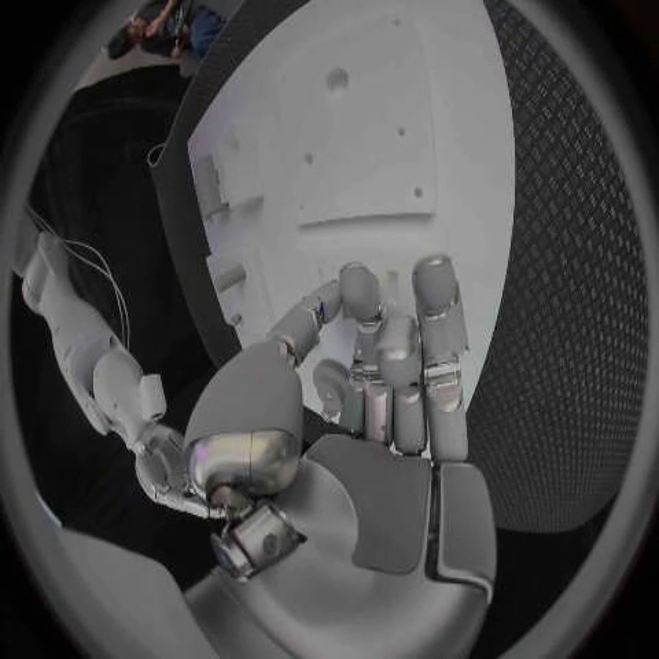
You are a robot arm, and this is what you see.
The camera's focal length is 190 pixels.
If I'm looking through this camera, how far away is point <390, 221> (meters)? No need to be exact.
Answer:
0.11 m.
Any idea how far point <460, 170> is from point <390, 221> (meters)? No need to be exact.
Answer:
0.05 m.
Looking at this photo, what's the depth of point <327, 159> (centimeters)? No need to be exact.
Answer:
11 cm.
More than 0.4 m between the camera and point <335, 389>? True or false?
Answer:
False.
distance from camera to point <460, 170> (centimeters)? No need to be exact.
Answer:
8 cm.
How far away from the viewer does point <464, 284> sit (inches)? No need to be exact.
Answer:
4 in.
